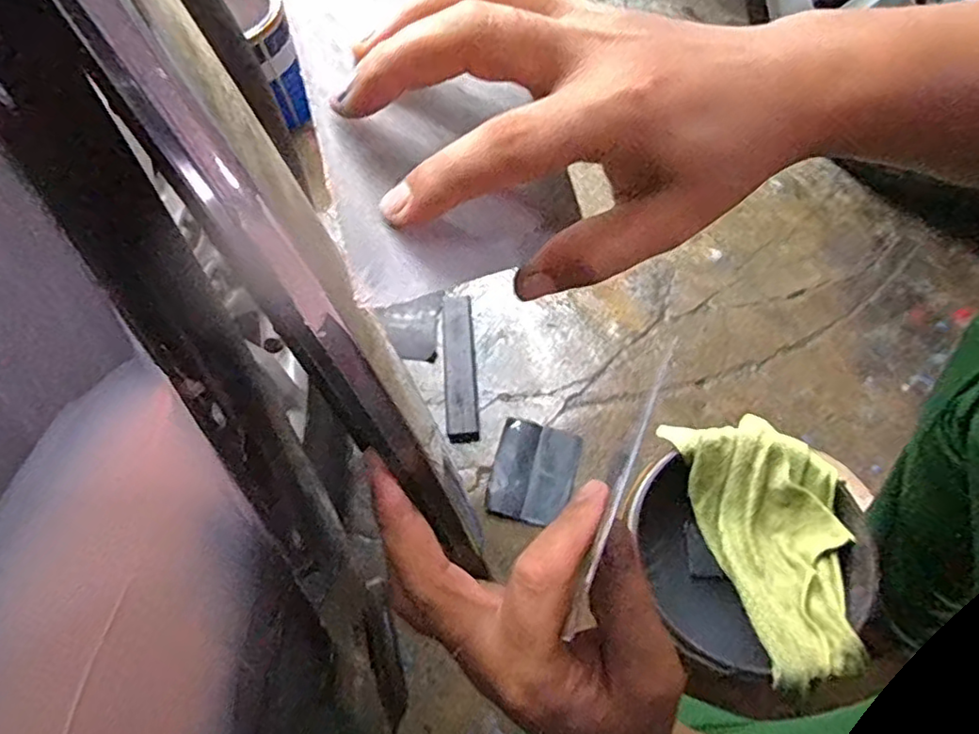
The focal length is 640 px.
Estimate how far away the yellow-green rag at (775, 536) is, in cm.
62.8
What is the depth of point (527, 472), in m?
0.88
